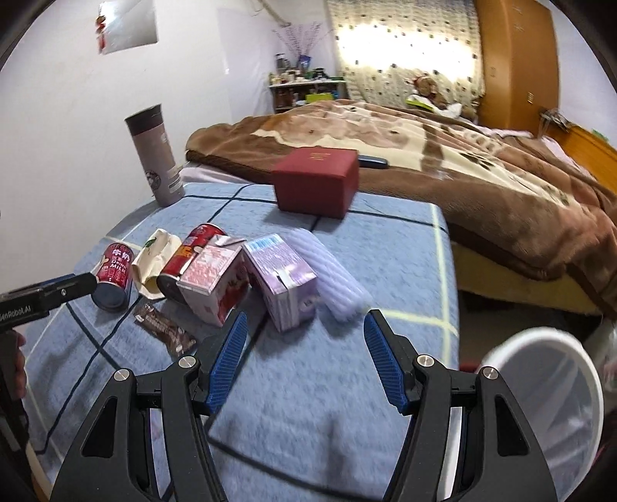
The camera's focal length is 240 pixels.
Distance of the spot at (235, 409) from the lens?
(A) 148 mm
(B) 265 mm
A

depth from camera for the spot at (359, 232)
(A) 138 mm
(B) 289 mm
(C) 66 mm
B

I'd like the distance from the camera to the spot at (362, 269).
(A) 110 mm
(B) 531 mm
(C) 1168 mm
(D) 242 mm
D

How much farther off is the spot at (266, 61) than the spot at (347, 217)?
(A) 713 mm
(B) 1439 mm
B

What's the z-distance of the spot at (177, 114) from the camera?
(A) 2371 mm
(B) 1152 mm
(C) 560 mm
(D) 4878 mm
B

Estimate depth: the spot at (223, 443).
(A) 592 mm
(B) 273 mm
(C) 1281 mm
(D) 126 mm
D

